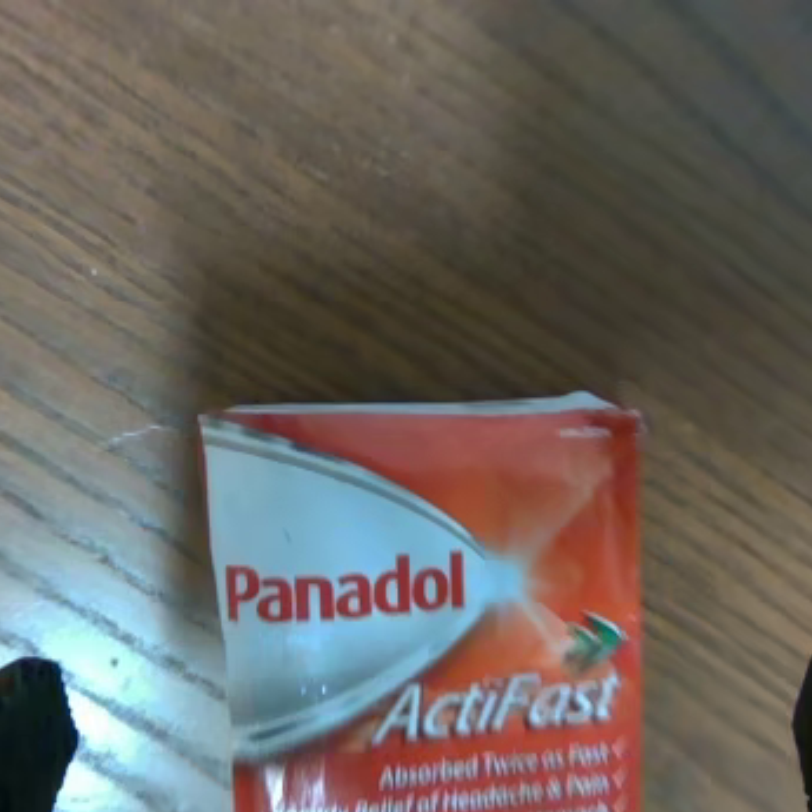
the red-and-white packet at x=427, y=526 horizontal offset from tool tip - right by 0.1 inches
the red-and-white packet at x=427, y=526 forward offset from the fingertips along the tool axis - 1.1 inches
